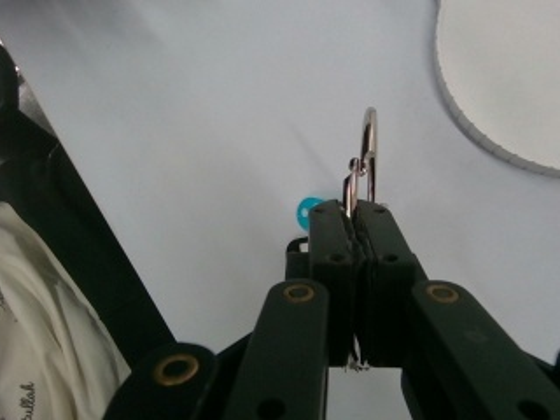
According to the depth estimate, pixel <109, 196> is 30.5 cm from the camera.
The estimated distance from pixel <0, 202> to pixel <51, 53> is 20.4 cm.
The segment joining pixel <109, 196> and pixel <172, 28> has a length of 13.9 cm.
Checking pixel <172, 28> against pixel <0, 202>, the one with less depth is pixel <172, 28>.
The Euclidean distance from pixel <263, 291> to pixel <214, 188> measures 8.2 cm.
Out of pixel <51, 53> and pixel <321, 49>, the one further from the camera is pixel <51, 53>.
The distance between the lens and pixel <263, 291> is 25.9 cm.
